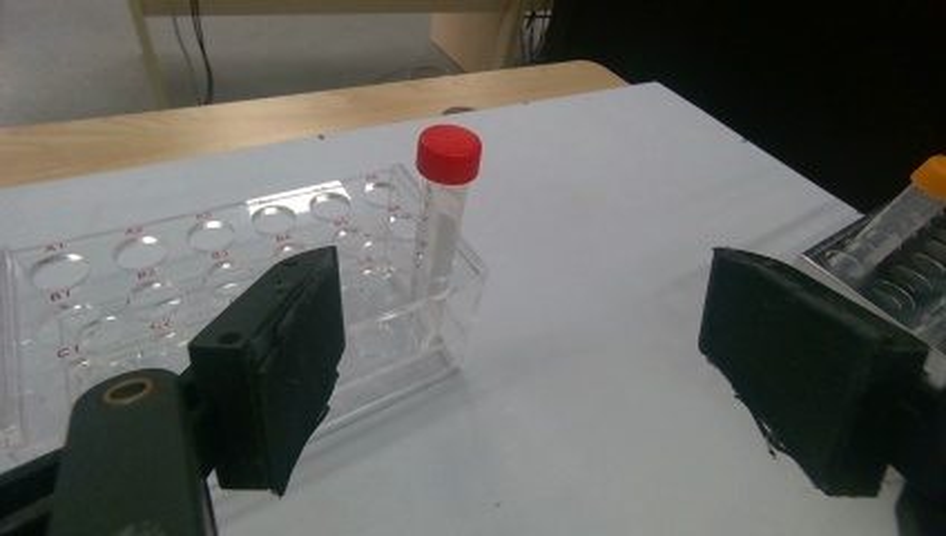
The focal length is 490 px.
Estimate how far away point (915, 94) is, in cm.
74.8
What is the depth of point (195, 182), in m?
0.309
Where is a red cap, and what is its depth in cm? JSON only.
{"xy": [447, 144], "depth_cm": 15.6}
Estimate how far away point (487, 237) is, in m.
0.321
